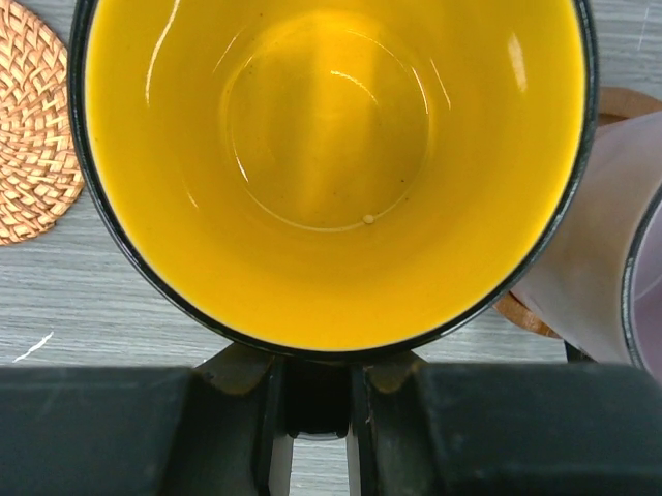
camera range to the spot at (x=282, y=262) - 0.119 meters.
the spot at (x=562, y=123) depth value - 0.072 meters.
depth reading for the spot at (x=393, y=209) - 0.145 meters.
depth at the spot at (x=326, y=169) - 0.147 meters.
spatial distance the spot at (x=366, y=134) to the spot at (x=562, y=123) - 0.079 meters.
